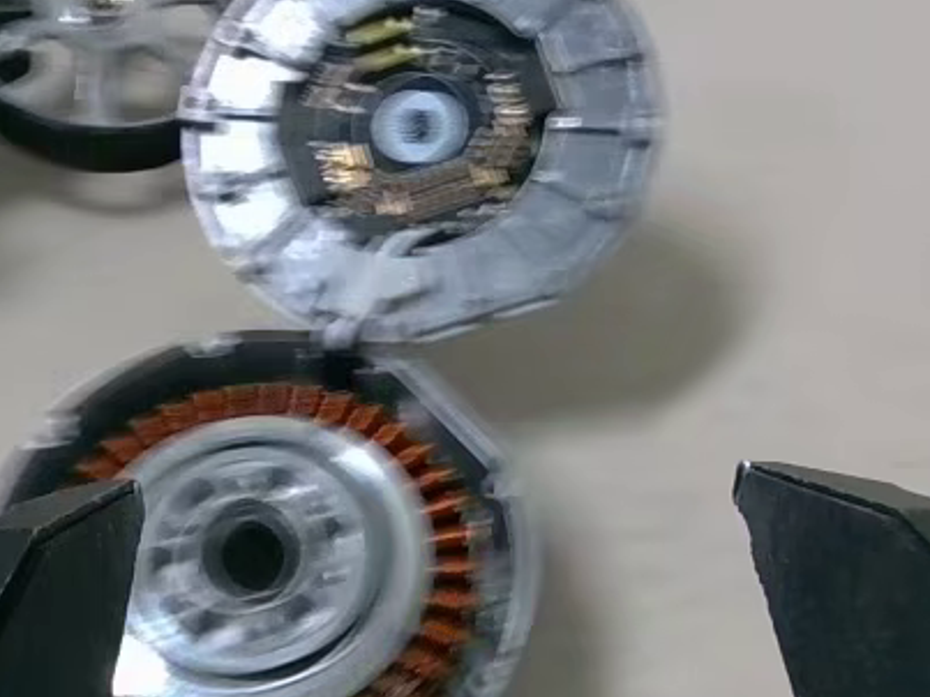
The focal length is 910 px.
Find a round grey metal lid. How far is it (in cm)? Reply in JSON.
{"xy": [421, 114], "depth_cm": 18.3}
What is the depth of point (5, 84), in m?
0.228
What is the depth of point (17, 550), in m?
0.074
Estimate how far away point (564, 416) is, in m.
0.193
